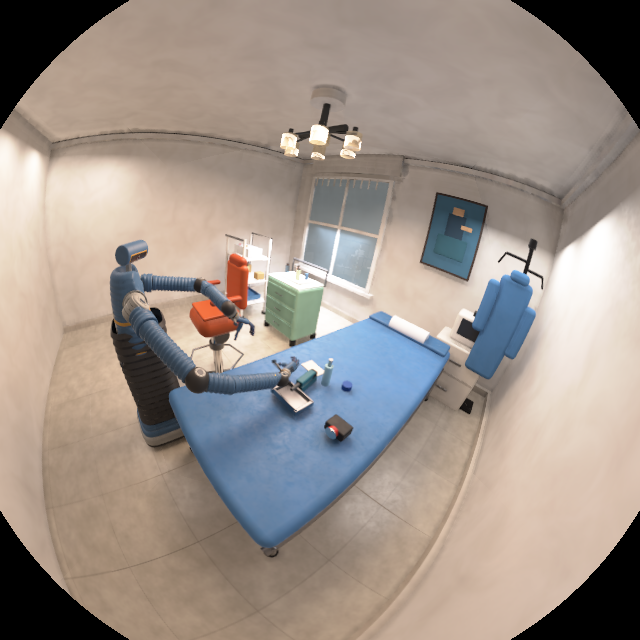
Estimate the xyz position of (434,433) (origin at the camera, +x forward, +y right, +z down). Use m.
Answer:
(1.972, 1.225, 1.214)

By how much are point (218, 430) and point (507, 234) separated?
3.529 metres

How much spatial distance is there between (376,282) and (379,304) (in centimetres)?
37.3

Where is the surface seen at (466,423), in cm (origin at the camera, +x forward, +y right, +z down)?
(210.8, 177.0, 125.1)

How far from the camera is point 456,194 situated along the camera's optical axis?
235.7cm

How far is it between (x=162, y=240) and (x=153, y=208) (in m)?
0.568

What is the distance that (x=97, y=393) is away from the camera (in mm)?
1454

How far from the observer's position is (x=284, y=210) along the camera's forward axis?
4.342 meters

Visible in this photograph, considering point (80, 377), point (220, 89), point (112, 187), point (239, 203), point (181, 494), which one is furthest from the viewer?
point (239, 203)

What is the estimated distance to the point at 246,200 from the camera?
3642 millimetres

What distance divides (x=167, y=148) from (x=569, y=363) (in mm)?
5106

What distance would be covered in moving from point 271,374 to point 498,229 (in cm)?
310.9

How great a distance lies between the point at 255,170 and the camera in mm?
3439

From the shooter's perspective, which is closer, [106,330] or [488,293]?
[488,293]

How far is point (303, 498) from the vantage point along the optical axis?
0.743m

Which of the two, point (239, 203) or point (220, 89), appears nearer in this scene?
point (220, 89)

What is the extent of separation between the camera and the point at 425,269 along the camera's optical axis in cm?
299.1

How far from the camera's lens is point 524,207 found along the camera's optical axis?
173.9 centimetres

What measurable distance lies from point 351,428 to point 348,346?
94.6cm

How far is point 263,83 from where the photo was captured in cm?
114.4

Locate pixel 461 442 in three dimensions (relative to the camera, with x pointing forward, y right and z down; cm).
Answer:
(185.0, 154.2, 133.5)

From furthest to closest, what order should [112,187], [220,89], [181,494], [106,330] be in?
[106,330], [112,187], [220,89], [181,494]

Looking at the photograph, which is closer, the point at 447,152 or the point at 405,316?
the point at 447,152
